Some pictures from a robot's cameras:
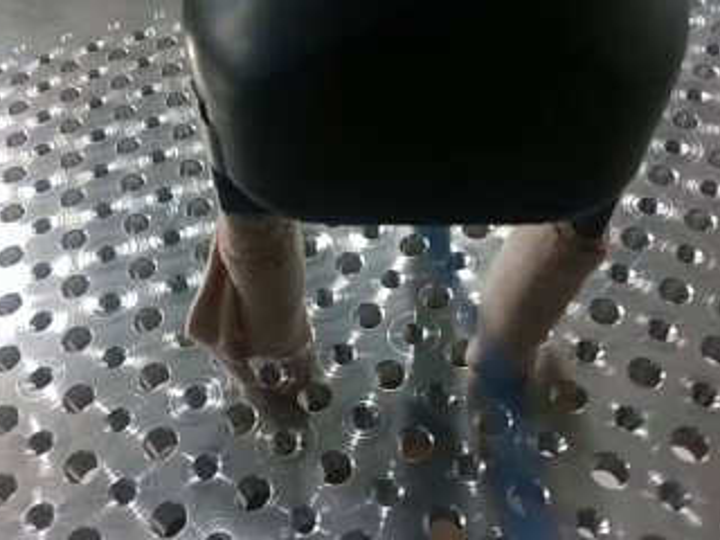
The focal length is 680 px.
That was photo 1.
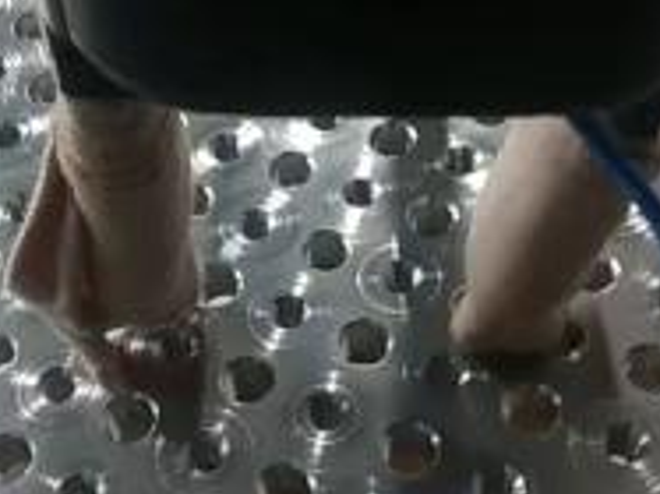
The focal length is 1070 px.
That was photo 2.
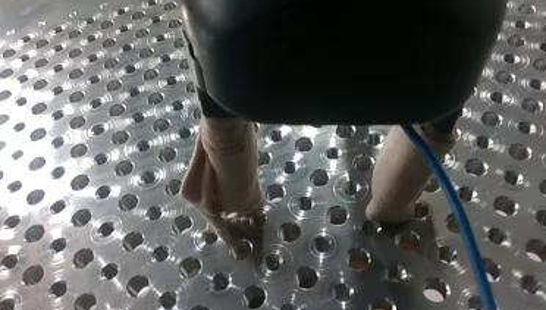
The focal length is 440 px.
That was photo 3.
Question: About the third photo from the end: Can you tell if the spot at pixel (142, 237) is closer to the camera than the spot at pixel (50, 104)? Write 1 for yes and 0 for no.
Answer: 1

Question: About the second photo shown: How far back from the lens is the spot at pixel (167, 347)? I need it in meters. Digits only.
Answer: 0.178

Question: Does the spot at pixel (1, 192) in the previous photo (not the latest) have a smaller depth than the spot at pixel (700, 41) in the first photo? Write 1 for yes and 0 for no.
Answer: 1

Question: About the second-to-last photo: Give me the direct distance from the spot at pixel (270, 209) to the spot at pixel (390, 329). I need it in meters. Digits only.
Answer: 0.033

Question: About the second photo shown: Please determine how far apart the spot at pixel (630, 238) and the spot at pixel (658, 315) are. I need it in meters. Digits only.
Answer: 0.016

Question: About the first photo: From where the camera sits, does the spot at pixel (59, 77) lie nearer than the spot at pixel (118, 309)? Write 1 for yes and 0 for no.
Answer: 0

